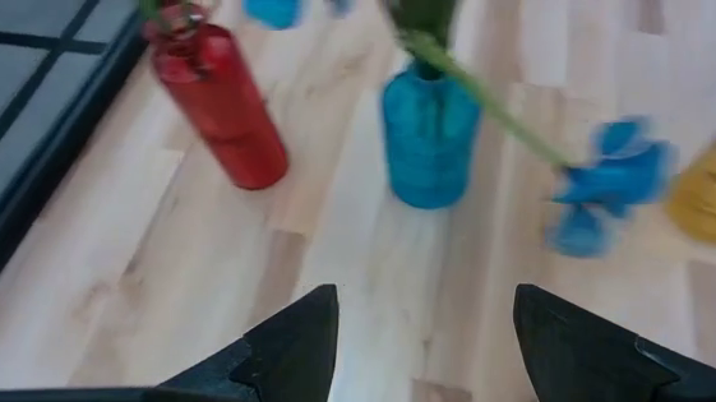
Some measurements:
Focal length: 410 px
<question>Would sliding the blue vase located at <430, 110> a little rightward in the image bring it nearer to the red vase located at <198, 63>?</question>
<answer>No.</answer>
<question>To list the blue vase located at <430, 110> ahead of the red vase located at <198, 63> when naming things across the image from one edge to the other, which edge, right or left, do you begin at?</question>
<answer>Right.</answer>
